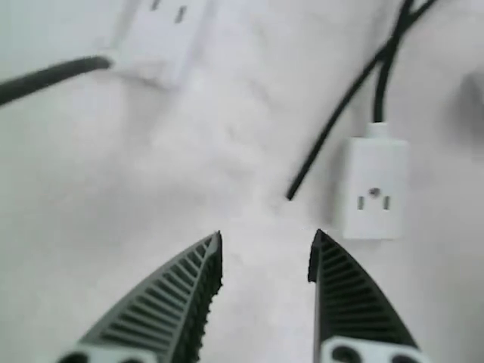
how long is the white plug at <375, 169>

roughly 5.4 cm

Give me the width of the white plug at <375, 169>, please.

roughly 2.9 cm

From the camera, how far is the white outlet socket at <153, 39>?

roughly 15.0 cm

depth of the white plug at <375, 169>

roughly 15.7 cm

